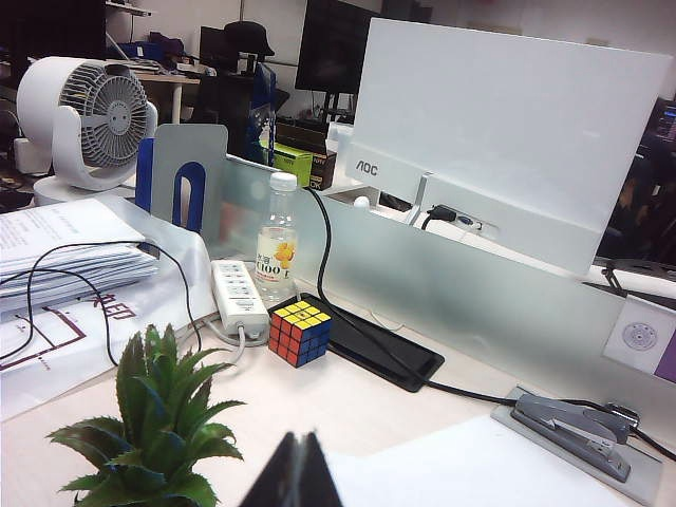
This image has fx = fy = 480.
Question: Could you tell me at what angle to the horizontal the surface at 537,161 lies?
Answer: 89 degrees.

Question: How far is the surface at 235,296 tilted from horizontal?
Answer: 4 degrees.

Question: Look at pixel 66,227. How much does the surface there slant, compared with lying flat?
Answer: 2 degrees.

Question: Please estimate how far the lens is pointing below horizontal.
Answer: 23 degrees.

